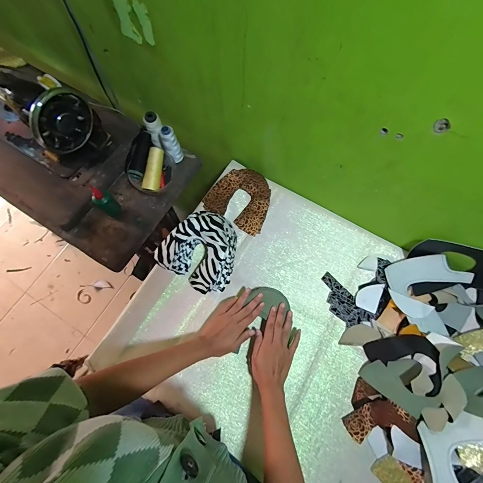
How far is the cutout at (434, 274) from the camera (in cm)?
62.0
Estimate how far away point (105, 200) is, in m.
0.648
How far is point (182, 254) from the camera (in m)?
0.600
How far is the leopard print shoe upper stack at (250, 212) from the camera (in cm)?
70.2
